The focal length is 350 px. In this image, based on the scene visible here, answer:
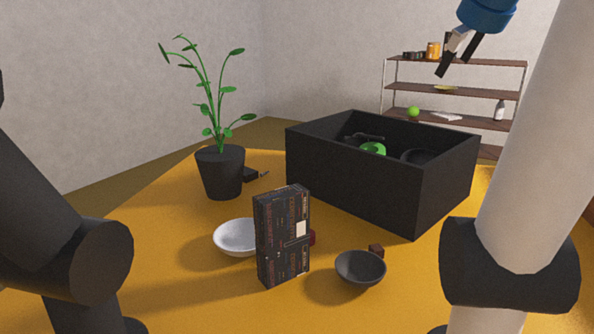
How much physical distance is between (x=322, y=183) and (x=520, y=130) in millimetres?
632

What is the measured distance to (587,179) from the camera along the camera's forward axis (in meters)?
0.269

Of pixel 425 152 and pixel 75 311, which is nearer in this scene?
pixel 75 311

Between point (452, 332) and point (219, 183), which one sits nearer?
point (452, 332)

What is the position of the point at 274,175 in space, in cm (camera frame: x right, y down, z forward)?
(-6.8, 2.5, 107.8)

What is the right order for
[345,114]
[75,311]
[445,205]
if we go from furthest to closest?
[345,114]
[445,205]
[75,311]

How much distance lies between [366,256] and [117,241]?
43.8 centimetres

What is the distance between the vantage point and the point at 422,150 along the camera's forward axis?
3.096 feet

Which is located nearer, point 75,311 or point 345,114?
point 75,311

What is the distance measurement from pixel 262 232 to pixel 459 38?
42.6 cm

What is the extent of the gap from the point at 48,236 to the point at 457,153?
0.758m

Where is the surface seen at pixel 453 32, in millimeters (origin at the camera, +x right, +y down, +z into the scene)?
(228, -196, 511)

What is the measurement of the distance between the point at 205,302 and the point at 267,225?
0.573 ft

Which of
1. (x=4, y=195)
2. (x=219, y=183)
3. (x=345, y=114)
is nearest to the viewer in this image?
(x=4, y=195)

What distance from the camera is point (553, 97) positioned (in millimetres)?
250

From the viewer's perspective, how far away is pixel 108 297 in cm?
41.0

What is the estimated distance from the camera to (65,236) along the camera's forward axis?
14.32 inches

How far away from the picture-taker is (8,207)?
309mm

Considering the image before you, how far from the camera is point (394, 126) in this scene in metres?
1.035

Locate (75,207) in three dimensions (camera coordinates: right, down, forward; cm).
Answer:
(-156.7, 28.3, 248.6)

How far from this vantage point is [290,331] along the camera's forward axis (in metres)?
0.543

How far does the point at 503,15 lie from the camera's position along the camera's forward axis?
1.611 ft

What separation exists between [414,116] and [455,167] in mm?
1688
